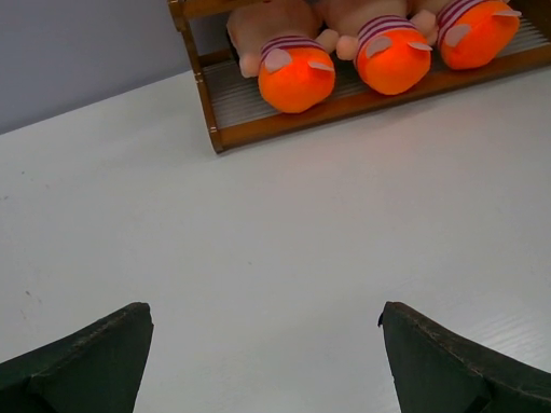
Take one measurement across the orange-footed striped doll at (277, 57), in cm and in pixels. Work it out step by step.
True size ≈ 12.1 cm
Opposite edges: (240, 70), (336, 37)
Apparent size = √((336 - 240)² + (70 - 37)²) = 102 px
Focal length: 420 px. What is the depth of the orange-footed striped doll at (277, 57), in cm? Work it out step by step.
Depth = focal length · true size / apparent size = 420 · 12.1 / 102 = 49.8 cm
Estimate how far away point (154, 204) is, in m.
0.497
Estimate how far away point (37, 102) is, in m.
0.591
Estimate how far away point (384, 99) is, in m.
0.513
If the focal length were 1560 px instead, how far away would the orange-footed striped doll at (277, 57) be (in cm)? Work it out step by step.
Depth = focal length · true size / apparent size = 1560 · 12.1 / 102 = 185.1 cm
